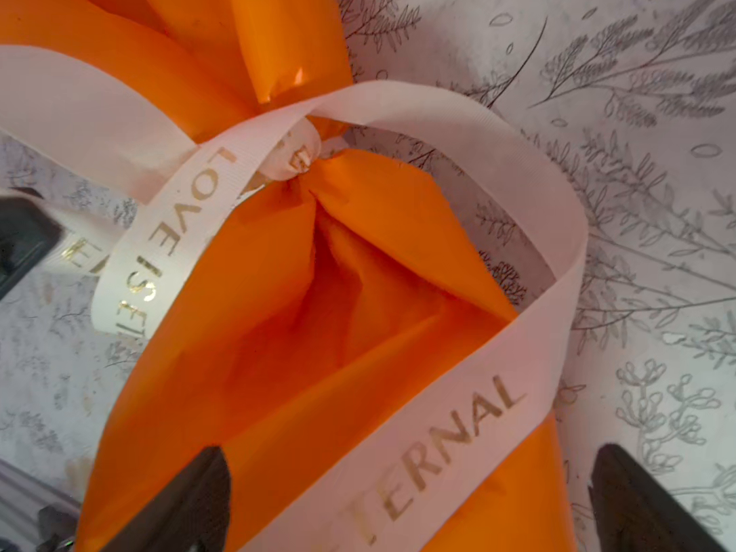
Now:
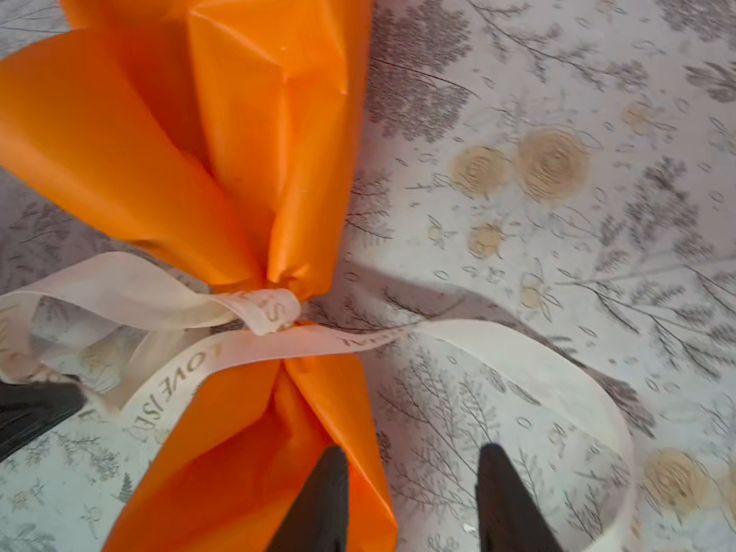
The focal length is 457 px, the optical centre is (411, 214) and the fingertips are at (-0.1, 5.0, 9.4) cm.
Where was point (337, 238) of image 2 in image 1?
[325, 20]
